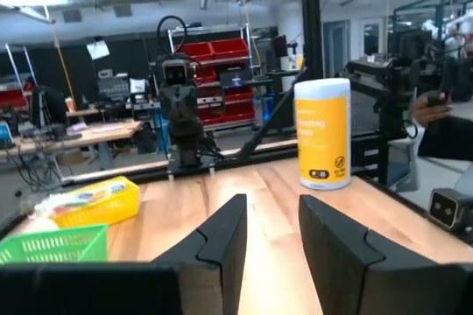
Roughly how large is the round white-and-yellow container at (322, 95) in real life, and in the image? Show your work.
True size ≈ 21.2 cm
Edge pixels: (321, 79), (326, 189)
Apparent size = sqrt((326 - 321)^2 + (189 - 79)^2) = 110 px
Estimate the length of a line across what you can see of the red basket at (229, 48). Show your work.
True size ≈ 49.8 cm
Edge pixels: (213, 50), (247, 47)
Apparent size = sqrt((247 - 213)^2 + (50 - 47)^2) = 34 px
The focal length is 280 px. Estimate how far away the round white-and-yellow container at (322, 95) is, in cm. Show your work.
Distance from the camera = focal length * true size / apparent size = 280 * 21.2 / 110 = 54.0 cm
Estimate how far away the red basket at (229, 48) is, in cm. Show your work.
Distance from the camera = focal length * true size / apparent size = 280 * 49.8 / 34 = 410.1 cm
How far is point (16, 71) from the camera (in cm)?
385.5
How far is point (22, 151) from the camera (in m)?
1.842
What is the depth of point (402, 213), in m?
0.454
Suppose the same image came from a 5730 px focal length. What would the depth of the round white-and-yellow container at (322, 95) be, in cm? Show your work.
Distance from the camera = focal length * true size / apparent size = 5730 * 21.2 / 110 = 1104.3 cm
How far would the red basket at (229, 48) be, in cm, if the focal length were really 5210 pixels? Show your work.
Distance from the camera = focal length * true size / apparent size = 5210 * 49.8 / 34 = 7631.1 cm
